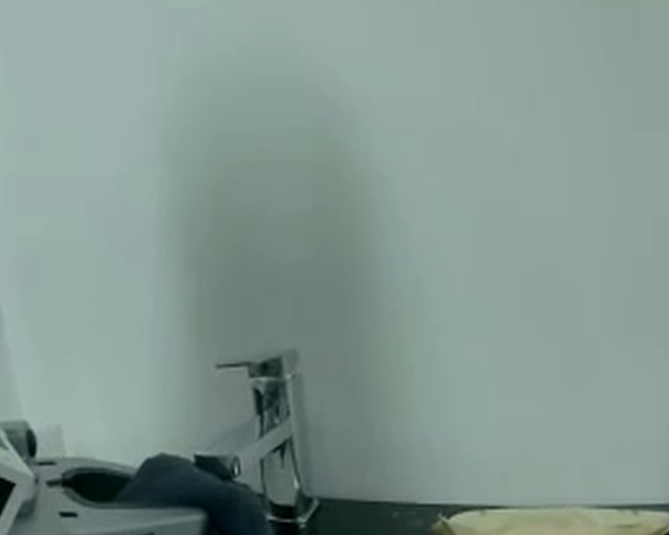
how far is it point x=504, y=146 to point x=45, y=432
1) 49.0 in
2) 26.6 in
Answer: 2)
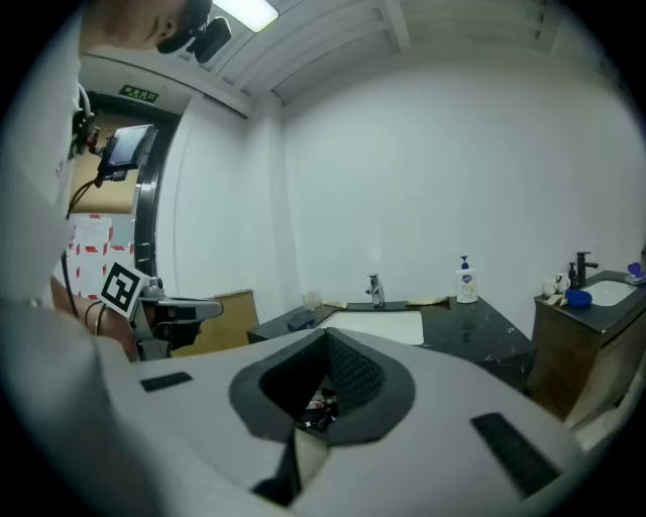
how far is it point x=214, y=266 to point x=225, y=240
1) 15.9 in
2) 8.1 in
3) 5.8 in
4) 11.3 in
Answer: 2)
